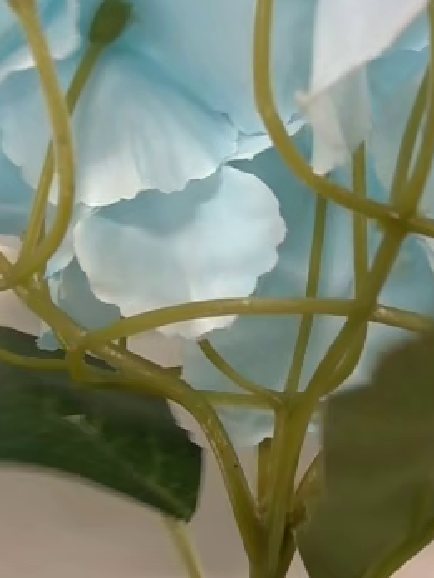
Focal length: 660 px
Question: So is pixel <228, 540> further from the camera than 10 inches, would you say?
[A] Yes
[B] No
Answer: [B]

Question: Estimate the camera's range to pixel <118, 553>.
[A] 5.7 inches
[B] 8.5 inches
Answer: [A]

Question: What's the range from the camera to pixel <20, 489>?
[A] 9.0 inches
[B] 5.9 inches
[C] 3.8 inches
Answer: [B]

